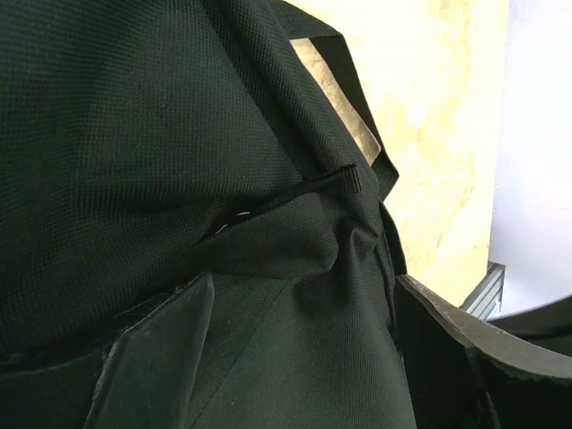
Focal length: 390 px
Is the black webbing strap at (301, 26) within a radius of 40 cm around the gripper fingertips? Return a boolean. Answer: True
